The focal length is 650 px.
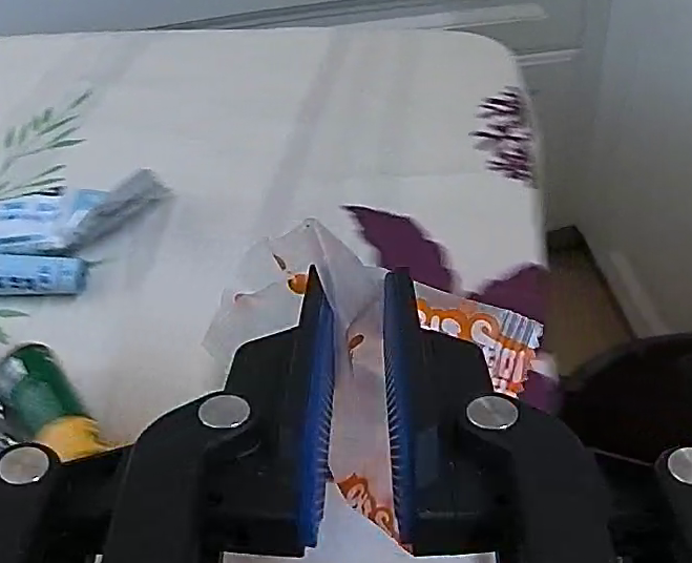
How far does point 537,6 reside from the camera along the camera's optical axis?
0.670 m

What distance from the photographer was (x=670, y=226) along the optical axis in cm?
66.9

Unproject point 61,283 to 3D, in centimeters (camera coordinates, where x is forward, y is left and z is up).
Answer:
(23.1, 10.7, -0.5)

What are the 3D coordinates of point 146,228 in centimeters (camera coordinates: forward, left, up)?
(26.4, 8.4, 2.0)

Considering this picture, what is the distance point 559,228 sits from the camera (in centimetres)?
95.9

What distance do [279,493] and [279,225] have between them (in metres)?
0.189

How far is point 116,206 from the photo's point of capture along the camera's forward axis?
0.243m

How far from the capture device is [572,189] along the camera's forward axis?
902 mm

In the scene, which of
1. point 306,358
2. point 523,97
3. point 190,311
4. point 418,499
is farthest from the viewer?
point 523,97

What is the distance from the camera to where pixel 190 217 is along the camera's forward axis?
267 millimetres

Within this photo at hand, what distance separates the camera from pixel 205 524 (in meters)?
0.070

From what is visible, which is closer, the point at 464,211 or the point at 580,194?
the point at 464,211

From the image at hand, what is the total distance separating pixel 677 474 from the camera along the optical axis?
7.1cm

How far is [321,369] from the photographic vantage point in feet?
0.323

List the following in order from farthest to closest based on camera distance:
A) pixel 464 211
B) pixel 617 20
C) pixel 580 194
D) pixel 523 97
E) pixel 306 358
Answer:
pixel 580 194, pixel 617 20, pixel 523 97, pixel 464 211, pixel 306 358

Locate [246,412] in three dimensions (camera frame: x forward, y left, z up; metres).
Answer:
(0.085, 0.013, -0.018)

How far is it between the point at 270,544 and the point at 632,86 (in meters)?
0.740

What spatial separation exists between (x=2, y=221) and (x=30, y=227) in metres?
0.013

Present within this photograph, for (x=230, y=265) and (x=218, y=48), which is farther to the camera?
(x=218, y=48)

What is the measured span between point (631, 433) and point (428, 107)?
0.291 meters

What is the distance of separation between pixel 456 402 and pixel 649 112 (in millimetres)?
687

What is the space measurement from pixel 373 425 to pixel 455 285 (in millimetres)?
109

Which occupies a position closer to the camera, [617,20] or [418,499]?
[418,499]
